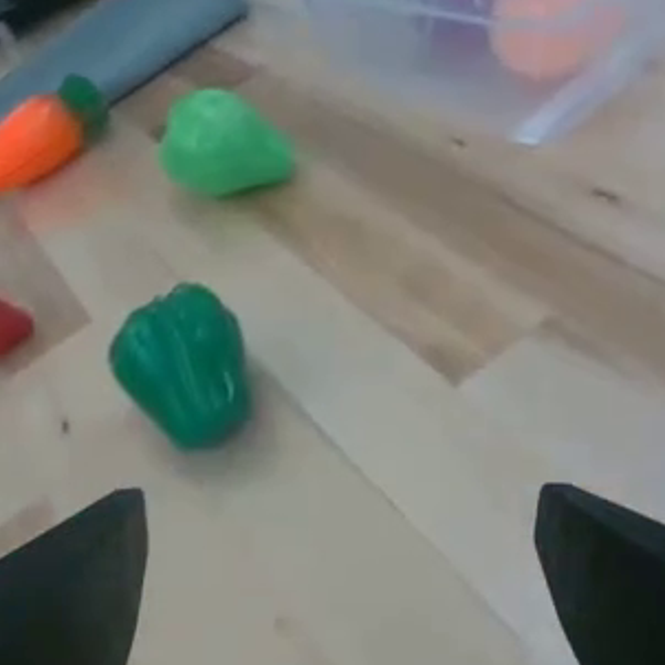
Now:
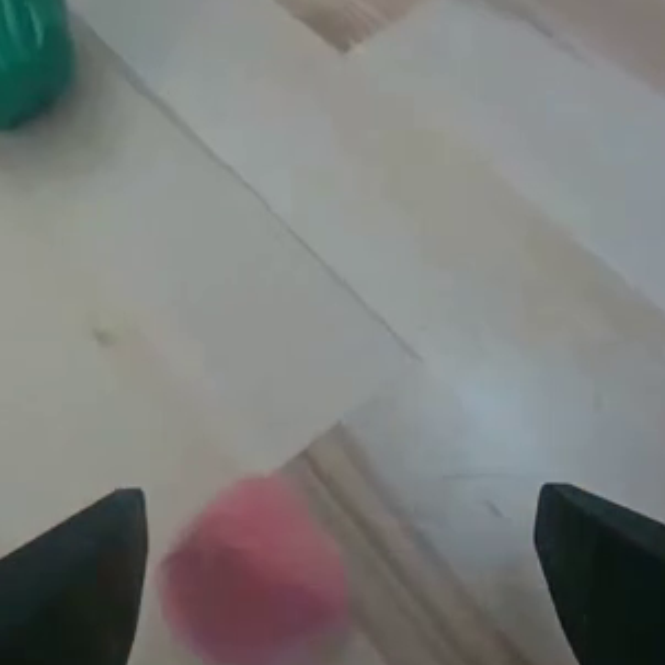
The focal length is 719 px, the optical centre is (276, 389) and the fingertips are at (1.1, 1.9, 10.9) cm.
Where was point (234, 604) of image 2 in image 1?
out of view
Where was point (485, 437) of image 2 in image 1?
out of view
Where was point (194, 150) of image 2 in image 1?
[345, 468]
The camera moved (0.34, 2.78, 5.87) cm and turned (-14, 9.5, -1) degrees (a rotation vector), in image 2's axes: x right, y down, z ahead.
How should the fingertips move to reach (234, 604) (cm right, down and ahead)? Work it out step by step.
Same point in image 1: out of view, so can't triangulate
Estimated depth ~ 11.6 cm
Right of the camera = (x - centre x) * depth / focal length = (234 - 276) * 11.6 / 719 = -0.7 cm
Down from the camera = (y - centre y) * depth / focal length = (604 - 389) * 11.6 / 719 = 3.5 cm
From the fingertips = (right, down, depth) - fingertips = (-0.7, 3.5, 11.6) - (1.1, 1.9, 10.9) = (-1.8, 1.6, 0.7) cm
Would the fingertips close on that exact spot? maybe
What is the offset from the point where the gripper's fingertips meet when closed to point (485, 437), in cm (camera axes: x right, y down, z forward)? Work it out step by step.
Same point in image 1: out of view, so can't triangulate
Estimated depth ~ 14.0 cm
Right of the camera = (x - centre x) * depth / focal length = (485 - 276) * 14.0 / 719 = 4.1 cm
Down from the camera = (y - centre y) * depth / focal length = (437 - 389) * 14.0 / 719 = 0.9 cm
From the fingertips = (right, down, depth) - fingertips = (4.1, 0.9, 14.0) - (1.1, 1.9, 10.9) = (3.0, -1.0, 3.1) cm
Would the fingertips close on that exact spot? no
